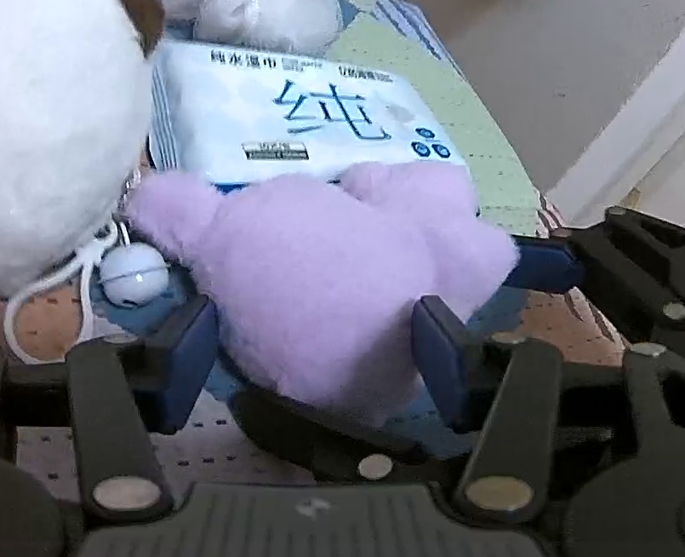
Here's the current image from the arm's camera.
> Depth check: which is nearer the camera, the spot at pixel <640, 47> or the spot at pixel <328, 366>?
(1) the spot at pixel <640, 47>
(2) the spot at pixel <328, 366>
2
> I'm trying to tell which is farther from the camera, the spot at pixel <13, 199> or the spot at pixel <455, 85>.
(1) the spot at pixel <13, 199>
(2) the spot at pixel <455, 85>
2
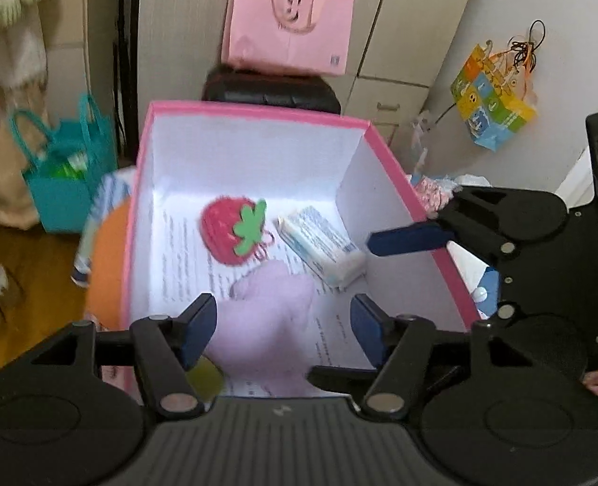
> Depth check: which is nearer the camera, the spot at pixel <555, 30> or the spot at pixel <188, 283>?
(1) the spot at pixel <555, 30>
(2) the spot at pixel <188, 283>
2
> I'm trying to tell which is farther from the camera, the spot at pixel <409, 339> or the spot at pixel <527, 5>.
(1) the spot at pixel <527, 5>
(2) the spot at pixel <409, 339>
1
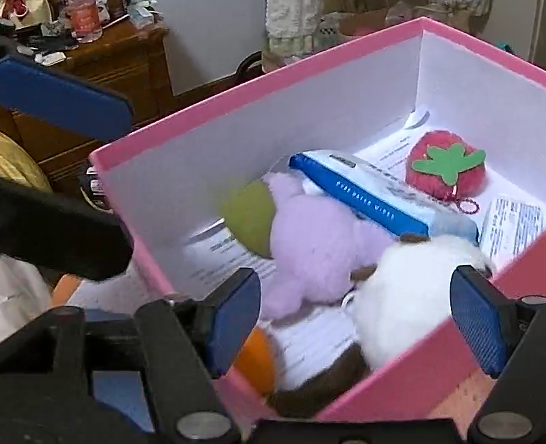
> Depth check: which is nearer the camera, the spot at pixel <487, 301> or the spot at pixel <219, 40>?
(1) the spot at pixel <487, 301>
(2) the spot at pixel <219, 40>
1
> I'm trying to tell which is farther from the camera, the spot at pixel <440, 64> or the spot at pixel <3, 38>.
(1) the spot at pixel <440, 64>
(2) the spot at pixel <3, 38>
1
